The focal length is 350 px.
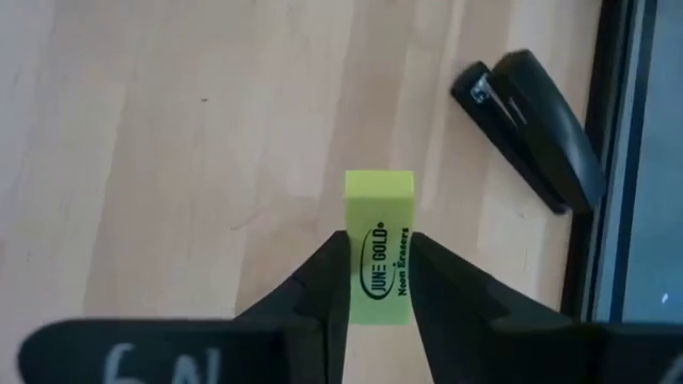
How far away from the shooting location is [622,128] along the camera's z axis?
1.072ft

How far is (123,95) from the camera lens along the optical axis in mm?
218

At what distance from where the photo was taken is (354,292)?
0.347 feet

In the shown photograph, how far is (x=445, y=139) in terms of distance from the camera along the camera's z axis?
28.6 centimetres

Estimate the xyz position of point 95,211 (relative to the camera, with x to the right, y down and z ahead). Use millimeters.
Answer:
(-152, 14, 213)

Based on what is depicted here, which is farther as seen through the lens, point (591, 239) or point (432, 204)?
point (591, 239)

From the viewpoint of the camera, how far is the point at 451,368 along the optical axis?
0.235 ft

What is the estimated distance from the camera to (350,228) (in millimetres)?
101

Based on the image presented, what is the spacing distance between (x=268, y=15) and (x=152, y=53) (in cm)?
8.3

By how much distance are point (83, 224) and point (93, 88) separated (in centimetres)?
8.5

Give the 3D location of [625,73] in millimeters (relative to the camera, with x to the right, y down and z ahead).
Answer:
(269, -110, 321)

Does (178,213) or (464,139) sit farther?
(464,139)

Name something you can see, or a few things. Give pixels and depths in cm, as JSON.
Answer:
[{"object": "black stapler", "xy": [535, 126], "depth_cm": 25.5}, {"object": "yellow-green eraser", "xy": [380, 244], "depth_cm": 10.1}]

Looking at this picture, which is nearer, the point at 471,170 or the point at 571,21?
the point at 471,170

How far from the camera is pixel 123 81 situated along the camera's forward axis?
21.8 cm

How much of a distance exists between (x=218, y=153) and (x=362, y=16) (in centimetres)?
15.1

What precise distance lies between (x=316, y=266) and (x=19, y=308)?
226mm

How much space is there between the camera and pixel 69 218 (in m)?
0.209
